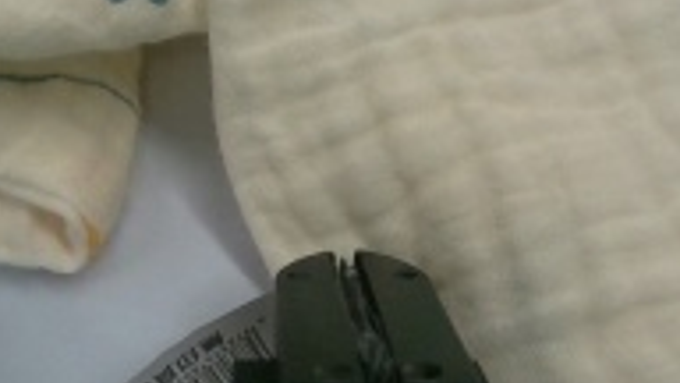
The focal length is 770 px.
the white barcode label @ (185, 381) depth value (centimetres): 9.4
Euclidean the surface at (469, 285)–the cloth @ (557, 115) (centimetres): 3.1
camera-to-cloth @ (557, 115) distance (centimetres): 11.8
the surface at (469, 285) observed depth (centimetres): 10.3
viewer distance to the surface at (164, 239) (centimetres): 12.3
